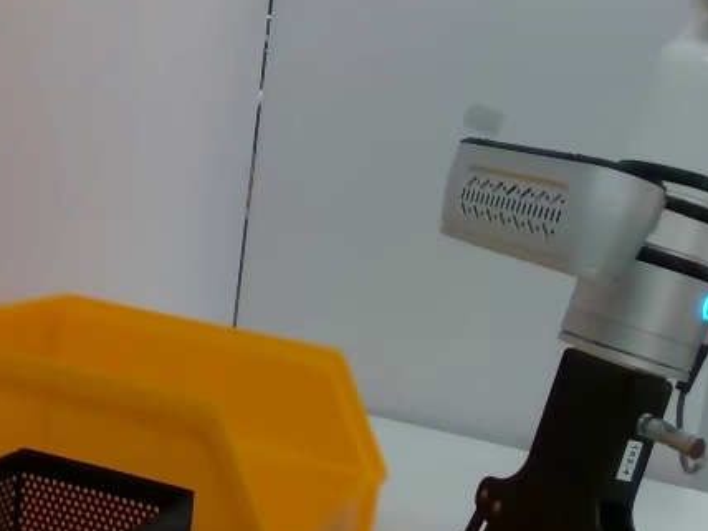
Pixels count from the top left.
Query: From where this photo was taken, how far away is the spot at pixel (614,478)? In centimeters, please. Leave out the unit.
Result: 39.1
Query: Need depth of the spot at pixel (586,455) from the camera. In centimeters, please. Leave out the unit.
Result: 39.5
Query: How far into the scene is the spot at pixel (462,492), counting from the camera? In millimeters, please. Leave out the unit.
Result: 700
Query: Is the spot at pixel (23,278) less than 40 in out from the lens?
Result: Yes.
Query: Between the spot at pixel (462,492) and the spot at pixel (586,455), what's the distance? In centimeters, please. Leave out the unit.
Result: 31.6
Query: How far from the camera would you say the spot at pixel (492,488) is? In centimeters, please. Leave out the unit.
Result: 42.2
